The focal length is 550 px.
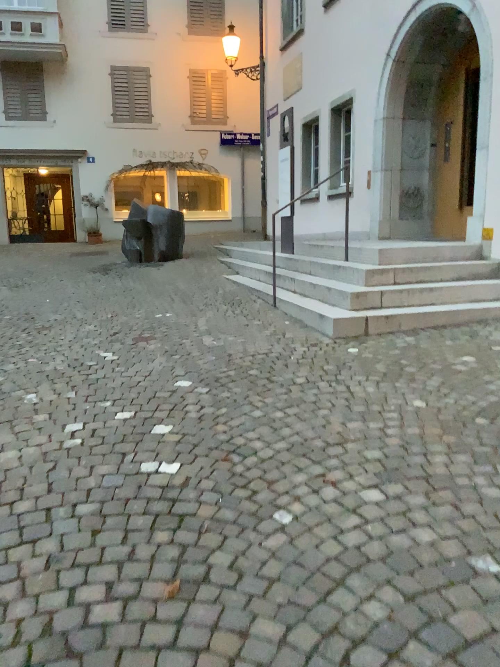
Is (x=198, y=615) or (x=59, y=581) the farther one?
(x=59, y=581)

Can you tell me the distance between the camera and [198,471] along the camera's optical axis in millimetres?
2596

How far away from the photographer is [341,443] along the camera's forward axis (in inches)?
112

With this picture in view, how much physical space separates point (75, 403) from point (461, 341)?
3.05m

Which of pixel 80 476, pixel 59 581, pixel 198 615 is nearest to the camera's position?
pixel 198 615

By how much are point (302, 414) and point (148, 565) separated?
146 centimetres

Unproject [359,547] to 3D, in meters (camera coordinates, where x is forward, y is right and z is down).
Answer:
(2.03, 0.41, 0.81)

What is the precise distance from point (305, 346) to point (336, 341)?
30 centimetres

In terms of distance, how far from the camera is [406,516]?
220 centimetres

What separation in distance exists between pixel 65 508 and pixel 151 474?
1.38ft

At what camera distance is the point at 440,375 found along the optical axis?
3783 millimetres

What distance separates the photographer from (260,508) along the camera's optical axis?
2.30 m

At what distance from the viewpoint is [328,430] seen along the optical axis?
3.00m

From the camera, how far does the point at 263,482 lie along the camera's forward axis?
8.19ft

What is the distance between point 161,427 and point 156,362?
3.95ft

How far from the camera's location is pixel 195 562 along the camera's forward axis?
1.97 metres

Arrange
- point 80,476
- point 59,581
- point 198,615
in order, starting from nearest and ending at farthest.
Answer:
point 198,615, point 59,581, point 80,476

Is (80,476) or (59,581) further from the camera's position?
(80,476)

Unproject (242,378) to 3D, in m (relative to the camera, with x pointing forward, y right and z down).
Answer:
(3.86, -0.05, 0.36)

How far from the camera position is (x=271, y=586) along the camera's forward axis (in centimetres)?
185

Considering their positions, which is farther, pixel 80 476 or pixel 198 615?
pixel 80 476

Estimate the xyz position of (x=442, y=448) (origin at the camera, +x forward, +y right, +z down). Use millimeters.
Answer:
(2746, 965, 607)

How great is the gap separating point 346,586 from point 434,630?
0.31 meters
